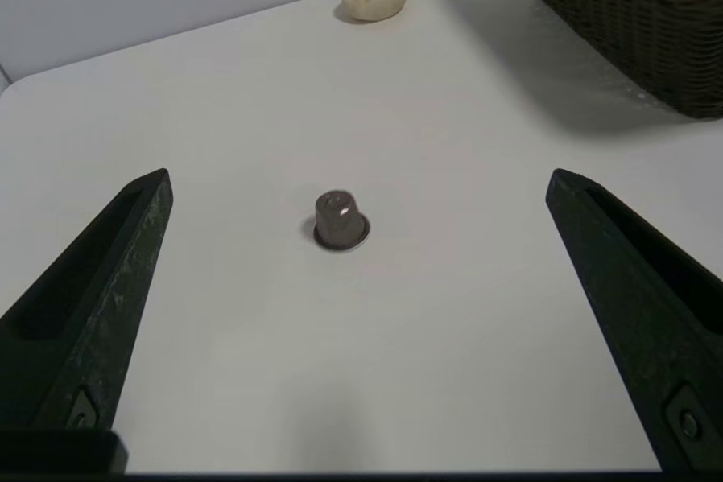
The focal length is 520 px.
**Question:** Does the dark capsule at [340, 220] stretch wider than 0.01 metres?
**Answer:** Yes.

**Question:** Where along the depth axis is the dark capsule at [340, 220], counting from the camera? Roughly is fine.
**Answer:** Approximately 31 centimetres.

